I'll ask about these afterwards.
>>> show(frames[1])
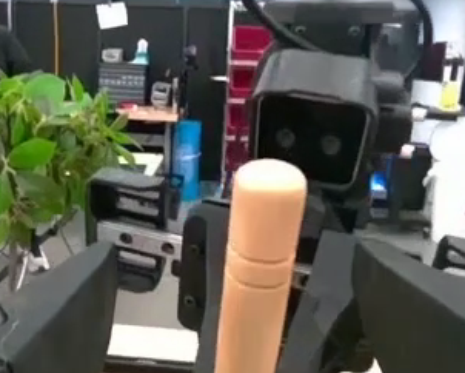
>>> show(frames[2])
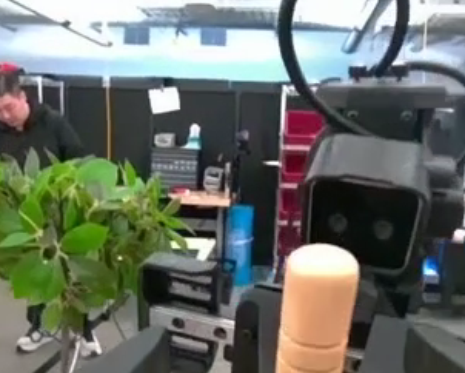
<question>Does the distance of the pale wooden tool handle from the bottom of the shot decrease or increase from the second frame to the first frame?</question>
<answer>Increase.</answer>
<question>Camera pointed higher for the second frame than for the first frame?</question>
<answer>Yes.</answer>
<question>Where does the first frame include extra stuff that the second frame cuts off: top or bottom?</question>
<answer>Bottom.</answer>
